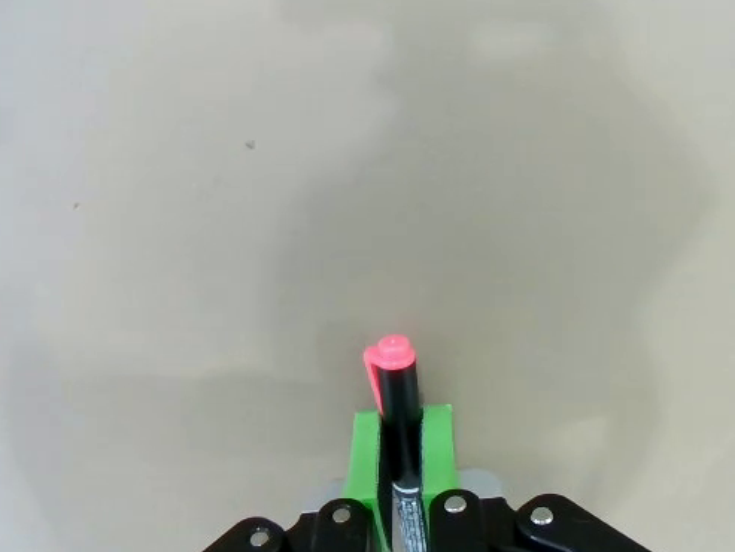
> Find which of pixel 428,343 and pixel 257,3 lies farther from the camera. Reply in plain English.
Comparing pixel 428,343 with pixel 257,3, the object at greater depth is pixel 428,343.
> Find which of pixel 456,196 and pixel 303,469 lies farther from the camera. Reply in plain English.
Comparing pixel 456,196 with pixel 303,469, the object at greater depth is pixel 303,469.
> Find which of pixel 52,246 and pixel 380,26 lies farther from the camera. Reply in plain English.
Comparing pixel 52,246 with pixel 380,26, the object at greater depth is pixel 52,246.
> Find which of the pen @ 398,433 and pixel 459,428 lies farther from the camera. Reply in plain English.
Comparing the pen @ 398,433 with pixel 459,428, the object at greater depth is pixel 459,428.
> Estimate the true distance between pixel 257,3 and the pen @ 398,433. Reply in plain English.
The segment joining pixel 257,3 and the pen @ 398,433 has a length of 0.117 metres.
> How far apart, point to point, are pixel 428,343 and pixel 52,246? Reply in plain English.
A straight line from pixel 428,343 to pixel 52,246 would be 0.120 metres long.
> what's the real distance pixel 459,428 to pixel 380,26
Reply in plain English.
A straight line from pixel 459,428 to pixel 380,26 would be 0.118 metres long.
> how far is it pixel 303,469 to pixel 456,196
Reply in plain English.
In the real scene, pixel 303,469 and pixel 456,196 are separated by 0.101 metres, point to point.
